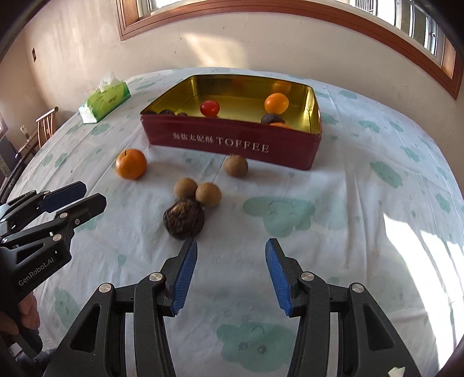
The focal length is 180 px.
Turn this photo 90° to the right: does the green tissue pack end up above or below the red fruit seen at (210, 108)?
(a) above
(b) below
(a)
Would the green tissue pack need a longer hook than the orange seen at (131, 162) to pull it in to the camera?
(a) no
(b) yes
(b)
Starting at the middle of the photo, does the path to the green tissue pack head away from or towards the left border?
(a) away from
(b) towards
(b)
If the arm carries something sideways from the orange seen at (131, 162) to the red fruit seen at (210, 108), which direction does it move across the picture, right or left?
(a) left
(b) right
(b)
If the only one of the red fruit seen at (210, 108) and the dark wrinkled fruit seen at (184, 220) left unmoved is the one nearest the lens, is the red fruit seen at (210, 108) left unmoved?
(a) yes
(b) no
(b)
